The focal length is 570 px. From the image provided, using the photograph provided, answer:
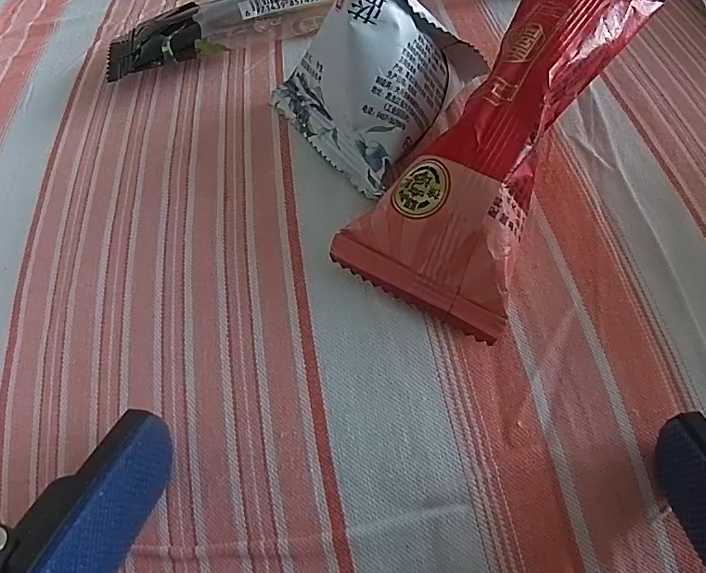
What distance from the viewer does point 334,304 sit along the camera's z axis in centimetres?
13.5

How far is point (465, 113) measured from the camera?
0.13 meters

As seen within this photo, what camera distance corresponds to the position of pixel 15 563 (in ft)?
0.21

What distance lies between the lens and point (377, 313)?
0.437ft

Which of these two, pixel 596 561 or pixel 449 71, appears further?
pixel 449 71

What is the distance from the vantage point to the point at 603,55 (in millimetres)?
130

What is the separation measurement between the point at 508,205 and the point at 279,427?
0.07 m

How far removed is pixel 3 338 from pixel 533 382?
0.452 feet

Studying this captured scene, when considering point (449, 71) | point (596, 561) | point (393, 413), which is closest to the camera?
point (596, 561)

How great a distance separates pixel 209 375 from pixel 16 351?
0.191ft

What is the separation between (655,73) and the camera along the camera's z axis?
0.18 m

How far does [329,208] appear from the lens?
15.1cm

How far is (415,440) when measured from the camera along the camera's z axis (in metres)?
0.12

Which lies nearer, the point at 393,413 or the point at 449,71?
the point at 393,413

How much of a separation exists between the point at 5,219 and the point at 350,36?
0.12m

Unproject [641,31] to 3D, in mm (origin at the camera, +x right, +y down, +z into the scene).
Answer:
(115, -103, 193)

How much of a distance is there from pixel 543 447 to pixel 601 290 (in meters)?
0.04

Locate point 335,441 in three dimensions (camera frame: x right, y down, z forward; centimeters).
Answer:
(-0.4, 3.3, 11.7)

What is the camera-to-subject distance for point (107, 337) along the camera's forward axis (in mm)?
135

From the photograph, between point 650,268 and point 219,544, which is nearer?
point 219,544

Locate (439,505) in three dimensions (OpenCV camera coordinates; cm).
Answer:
(1.6, 4.4, 10.8)

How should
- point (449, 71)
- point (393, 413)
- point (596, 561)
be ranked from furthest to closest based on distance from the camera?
point (449, 71), point (393, 413), point (596, 561)

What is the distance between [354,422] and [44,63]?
205 millimetres
